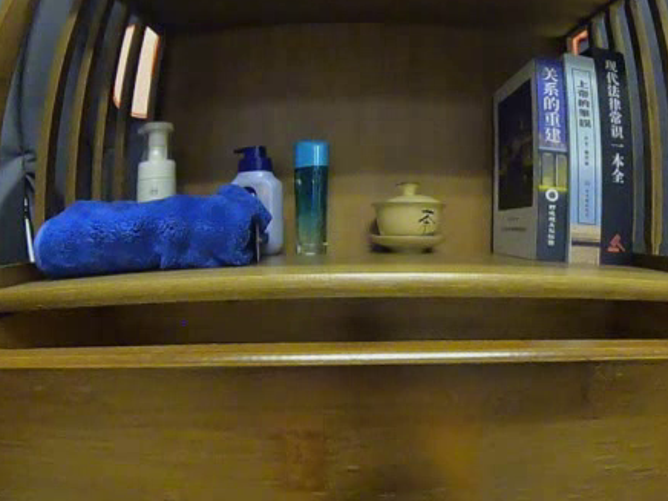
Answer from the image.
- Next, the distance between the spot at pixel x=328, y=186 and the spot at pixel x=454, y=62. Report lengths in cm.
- Roughly 27.3 cm.
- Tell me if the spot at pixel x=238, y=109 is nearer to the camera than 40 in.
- Yes.
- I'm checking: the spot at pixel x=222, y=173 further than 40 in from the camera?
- No.
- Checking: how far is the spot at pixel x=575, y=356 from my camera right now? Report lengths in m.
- Somewhere near 0.121 m.
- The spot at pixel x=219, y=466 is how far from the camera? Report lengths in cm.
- Roughly 12.5 cm from the viewpoint.
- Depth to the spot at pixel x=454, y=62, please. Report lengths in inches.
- I'd estimate 25.2 in.
